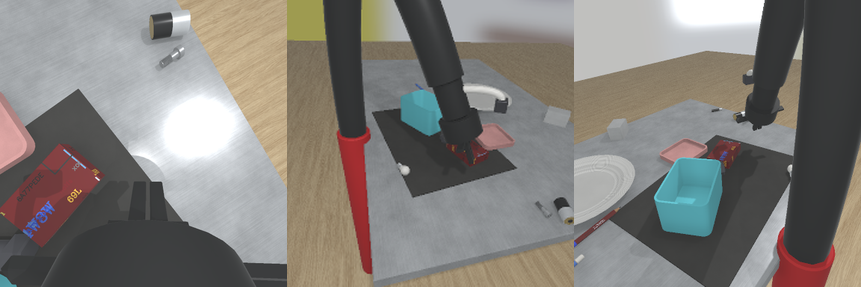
the bolt at (173, 56) range from camera (inches) = 7.1
the box at (51, 193) vs the battery at (169, 24) farther = battery
depth order point (250, 26) vs point (160, 132) - farther = point (250, 26)
front-most of point (29, 129), point (246, 102) = point (29, 129)
